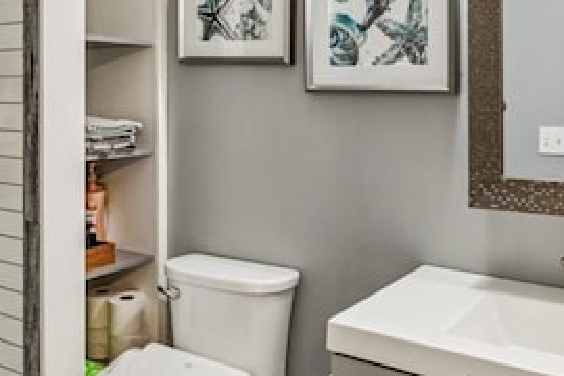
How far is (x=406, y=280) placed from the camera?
61.2 inches

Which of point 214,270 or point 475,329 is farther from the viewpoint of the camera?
point 214,270

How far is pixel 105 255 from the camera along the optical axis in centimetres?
209

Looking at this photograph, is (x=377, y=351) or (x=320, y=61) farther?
(x=320, y=61)

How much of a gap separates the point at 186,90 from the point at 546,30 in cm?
114

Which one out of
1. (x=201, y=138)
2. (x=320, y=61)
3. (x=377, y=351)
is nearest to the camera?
(x=377, y=351)

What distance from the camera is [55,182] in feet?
5.95

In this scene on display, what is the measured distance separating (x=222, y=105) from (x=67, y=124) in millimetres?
464

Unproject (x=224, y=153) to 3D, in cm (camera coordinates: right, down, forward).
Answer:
(-18, -12, 201)

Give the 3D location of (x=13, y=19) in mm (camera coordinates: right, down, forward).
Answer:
(-774, -491, 1801)

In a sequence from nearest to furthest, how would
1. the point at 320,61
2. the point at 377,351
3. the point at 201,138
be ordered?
the point at 377,351 < the point at 320,61 < the point at 201,138

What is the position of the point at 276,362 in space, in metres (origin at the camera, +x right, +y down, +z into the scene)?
(-0.01, 0.48, 1.87)

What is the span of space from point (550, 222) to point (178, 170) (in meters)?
1.18

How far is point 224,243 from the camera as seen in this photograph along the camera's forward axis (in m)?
2.04

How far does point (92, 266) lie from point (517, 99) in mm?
1354

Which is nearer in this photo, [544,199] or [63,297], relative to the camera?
[544,199]

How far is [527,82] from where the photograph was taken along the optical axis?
1.45 meters

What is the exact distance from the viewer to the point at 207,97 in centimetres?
202

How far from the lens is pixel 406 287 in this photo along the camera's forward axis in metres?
1.51

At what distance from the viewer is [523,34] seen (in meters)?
1.43

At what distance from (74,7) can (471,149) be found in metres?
1.18

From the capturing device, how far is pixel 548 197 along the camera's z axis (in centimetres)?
145

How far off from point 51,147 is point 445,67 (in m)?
1.10
